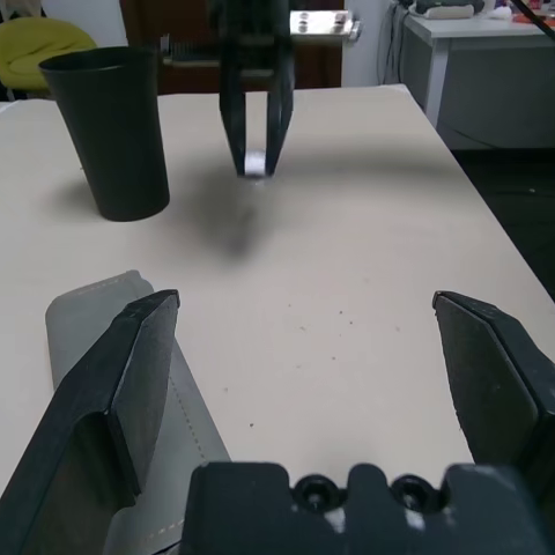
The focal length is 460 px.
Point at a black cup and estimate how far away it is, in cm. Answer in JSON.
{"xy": [103, 87], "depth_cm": 32.7}
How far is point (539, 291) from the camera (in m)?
0.269
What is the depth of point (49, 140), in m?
0.542
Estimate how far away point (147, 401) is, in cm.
9.9
